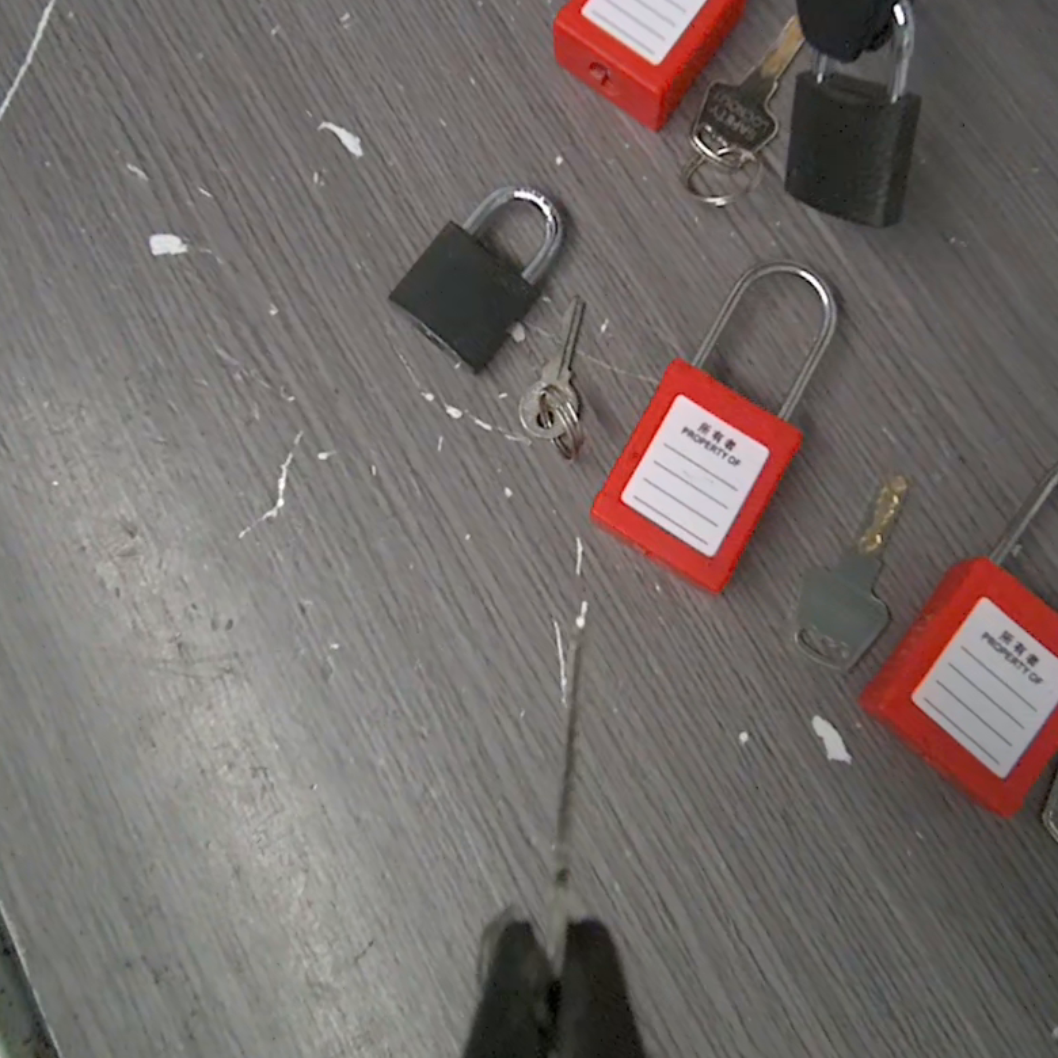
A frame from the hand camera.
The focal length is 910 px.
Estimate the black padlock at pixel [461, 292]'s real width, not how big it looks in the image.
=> Roughly 0.032 metres
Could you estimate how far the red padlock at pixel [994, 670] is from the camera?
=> Roughly 0.220 metres
